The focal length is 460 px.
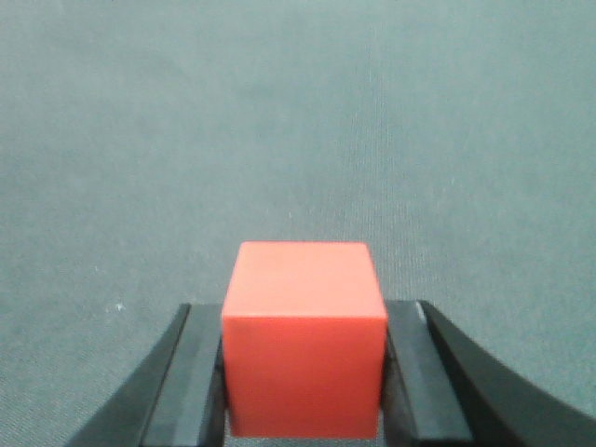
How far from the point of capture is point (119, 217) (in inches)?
14.79

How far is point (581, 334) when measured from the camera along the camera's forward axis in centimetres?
27.9

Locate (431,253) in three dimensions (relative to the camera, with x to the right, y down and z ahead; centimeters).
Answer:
(9.6, 3.3, 33.0)

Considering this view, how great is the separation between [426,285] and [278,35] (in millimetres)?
421

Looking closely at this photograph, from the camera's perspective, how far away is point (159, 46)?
602 millimetres

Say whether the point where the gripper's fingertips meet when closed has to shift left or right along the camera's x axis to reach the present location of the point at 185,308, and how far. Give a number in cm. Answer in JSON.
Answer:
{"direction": "left", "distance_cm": 2.9}

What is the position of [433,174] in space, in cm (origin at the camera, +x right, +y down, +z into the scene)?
(11.5, -2.8, 39.1)

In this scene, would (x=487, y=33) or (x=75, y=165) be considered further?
(x=487, y=33)

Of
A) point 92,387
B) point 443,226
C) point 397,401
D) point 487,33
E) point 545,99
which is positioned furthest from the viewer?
point 487,33

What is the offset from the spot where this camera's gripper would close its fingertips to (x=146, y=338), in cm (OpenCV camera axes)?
(-9.5, 5.2, 17.2)

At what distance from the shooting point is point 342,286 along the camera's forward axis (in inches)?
3.98

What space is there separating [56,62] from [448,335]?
2.042ft

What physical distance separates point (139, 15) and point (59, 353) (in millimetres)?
542

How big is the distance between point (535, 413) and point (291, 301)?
0.05 metres

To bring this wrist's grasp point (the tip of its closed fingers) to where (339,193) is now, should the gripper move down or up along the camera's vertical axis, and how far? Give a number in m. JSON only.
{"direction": "up", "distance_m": 0.042}

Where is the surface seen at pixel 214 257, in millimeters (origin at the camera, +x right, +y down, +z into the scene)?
(-61, 36, 339)

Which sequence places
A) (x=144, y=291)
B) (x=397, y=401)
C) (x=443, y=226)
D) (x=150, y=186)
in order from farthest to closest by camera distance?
1. (x=150, y=186)
2. (x=443, y=226)
3. (x=144, y=291)
4. (x=397, y=401)

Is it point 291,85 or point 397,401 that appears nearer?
point 397,401

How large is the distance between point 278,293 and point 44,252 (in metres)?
0.32

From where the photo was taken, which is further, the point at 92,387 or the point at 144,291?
the point at 144,291

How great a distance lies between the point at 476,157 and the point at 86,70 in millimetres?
458

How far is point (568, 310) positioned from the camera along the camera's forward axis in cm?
29.1

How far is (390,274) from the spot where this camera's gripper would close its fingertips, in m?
0.21

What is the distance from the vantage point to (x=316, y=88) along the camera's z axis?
1.660 feet

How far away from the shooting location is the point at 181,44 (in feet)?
1.98

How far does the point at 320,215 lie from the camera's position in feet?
1.19

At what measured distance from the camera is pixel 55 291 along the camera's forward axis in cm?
32.4
